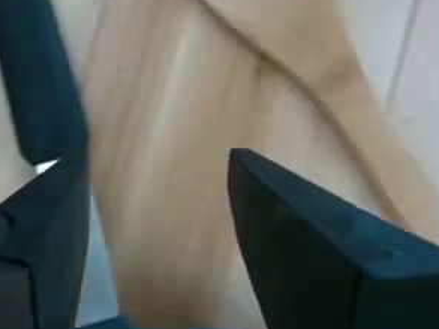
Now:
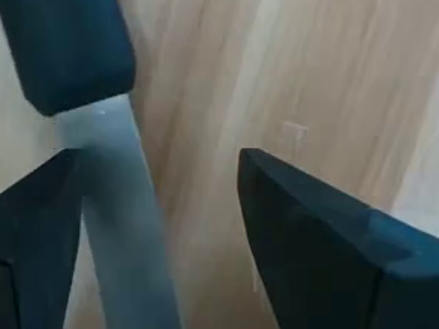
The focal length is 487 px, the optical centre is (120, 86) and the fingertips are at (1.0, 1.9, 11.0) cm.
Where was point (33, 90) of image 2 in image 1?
[26, 145]
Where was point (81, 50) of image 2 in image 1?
[55, 121]
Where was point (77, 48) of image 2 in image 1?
[53, 120]
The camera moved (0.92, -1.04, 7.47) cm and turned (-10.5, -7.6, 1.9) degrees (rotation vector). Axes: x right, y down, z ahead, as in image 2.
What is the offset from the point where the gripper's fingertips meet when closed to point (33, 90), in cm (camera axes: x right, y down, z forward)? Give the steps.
Same point in image 1: (26, 145)
Lens distortion: small
Without the rotation = (26, 145) rotated by (10.5, 7.6, -1.9) degrees = (93, 57)
Parallax in x = 93 − 33 = 60 px
Pixels from centre = 93 − 120 = -27 px
Depth = (focal length × move right − pixels from centre × move ahead) ÷ parallax = (487 × 0.92 − (-27) × 7.47) ÷ 60 = (448.04 − (-201.69)) ÷ 60 = 649.73 ÷ 60 = 10.8 cm
Right of the camera = (x − centre x) × depth ÷ focal length = (33 − 120) × 10.8 ÷ 487 = -1.9 cm
Down from the camera = (y − centre y) × depth ÷ focal length = (90 − 86) × 10.8 ÷ 487 = 0.1 cm
Offset = (right, down, depth) − fingertips = (-1.9, 0.1, 10.8) − (1.0, 1.9, 11.0) = (-2.9, -1.8, -0.2) cm
Would closing now pinch that exact spot? maybe
